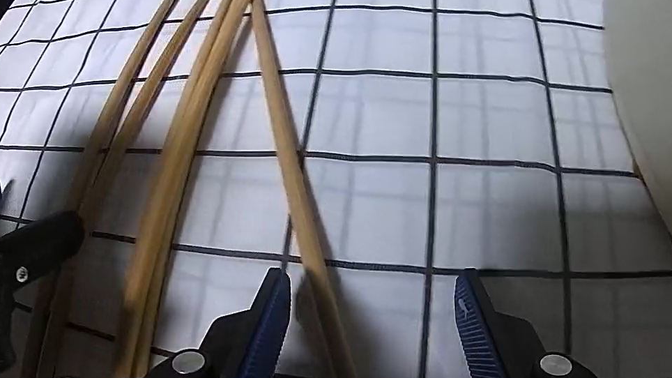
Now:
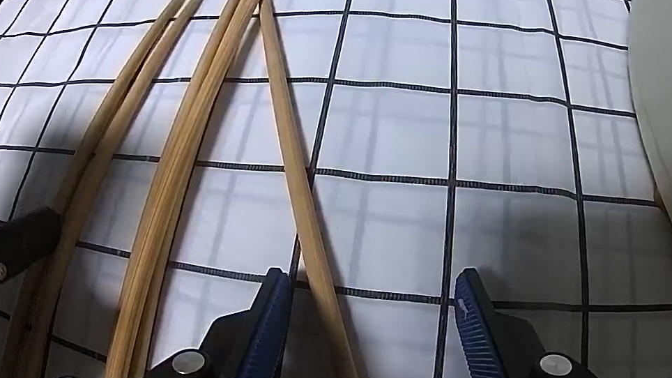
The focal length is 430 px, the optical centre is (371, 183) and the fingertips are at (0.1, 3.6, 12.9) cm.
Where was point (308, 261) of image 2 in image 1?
[300, 238]
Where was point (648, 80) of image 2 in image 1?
[619, 60]
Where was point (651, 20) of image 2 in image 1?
[620, 4]
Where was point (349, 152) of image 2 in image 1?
[337, 135]
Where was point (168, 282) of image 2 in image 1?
[171, 264]
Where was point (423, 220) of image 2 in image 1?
[408, 195]
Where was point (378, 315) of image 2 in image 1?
[368, 285]
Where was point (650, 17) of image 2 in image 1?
[619, 1]
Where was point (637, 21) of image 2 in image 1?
[610, 3]
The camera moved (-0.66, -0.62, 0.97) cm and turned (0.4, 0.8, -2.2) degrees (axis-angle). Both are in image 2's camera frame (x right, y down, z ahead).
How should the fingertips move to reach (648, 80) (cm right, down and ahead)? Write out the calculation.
Same point in image 1: (619, 60)
Lens distortion: too large to triangulate
Depth by eye ≈ 12.3 cm
Right of the camera ≈ 9.6 cm
Down from the camera ≈ -3.6 cm
Offset = (right, down, depth) − fingertips = (9.6, -3.6, 12.3) − (0.1, 3.6, 12.9) = (9.5, -7.2, -0.6) cm
If I closed now, would that point be between the fingertips? no
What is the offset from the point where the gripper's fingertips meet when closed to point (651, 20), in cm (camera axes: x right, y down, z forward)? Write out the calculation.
Same point in image 1: (620, 4)
Lens distortion: too large to triangulate
Depth by eye ≈ 11.6 cm
Right of the camera ≈ 9.6 cm
Down from the camera ≈ -5.6 cm
Offset = (right, down, depth) − fingertips = (9.6, -5.6, 11.6) − (0.1, 3.6, 12.9) = (9.5, -9.2, -1.3) cm
If I closed now, would that point be between the fingertips? no
